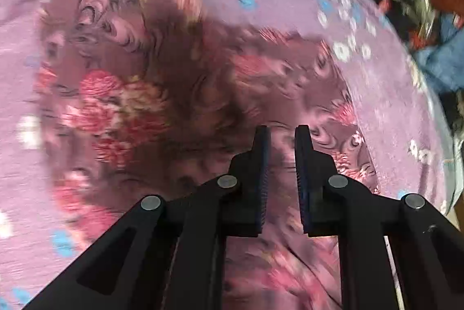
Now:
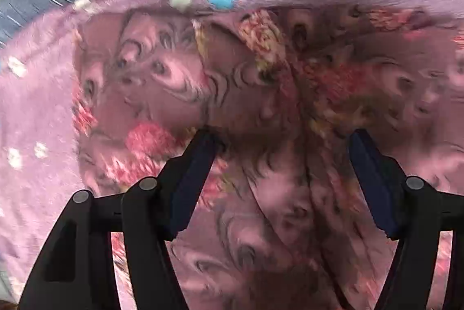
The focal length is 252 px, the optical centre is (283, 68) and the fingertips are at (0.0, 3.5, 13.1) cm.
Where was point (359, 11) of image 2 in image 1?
[253, 29]
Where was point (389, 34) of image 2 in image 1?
[274, 43]
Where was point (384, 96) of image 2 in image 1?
[275, 75]
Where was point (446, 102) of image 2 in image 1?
[314, 82]
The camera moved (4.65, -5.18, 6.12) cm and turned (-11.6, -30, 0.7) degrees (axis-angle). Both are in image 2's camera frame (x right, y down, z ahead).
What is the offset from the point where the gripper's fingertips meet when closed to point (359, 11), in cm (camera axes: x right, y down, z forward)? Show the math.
In image 1: (253, 29)
Lens distortion: small
Corrected for the turn = (253, 29) rotated by (11.6, 30, -0.7) degrees = (393, -33)
Disparity in y = -33 − 11 = -44 px
Pixels from centre = -33 − 68 = -101 px
Depth = (focal length × move down − pixels from centre × move ahead) / disparity = (252 × (-5.18) − (-101) × 6.12) / (-44) = (-1305.36 − (-618.12)) / (-44) = -687.24 / (-44) = 15.6 cm
Right of the camera ≈ 4.9 cm
Down from the camera ≈ -3.7 cm
From the fingertips = (right, down, depth) − fingertips = (4.9, -3.7, 15.6) − (0.0, 3.5, 13.1) = (4.9, -7.2, 2.5) cm
Would closing now pinch that exact spot? no
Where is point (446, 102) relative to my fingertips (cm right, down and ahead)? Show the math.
In image 1: (314, 82)
Lens distortion: too large to triangulate
Depth by eye ≈ 14.0 cm
Right of the camera ≈ 10.7 cm
Down from the camera ≈ 2.2 cm
From the fingertips = (right, down, depth) − fingertips = (10.7, 2.2, 14.0) − (0.0, 3.5, 13.1) = (10.7, -1.3, 0.9) cm
Would closing now pinch that exact spot? no
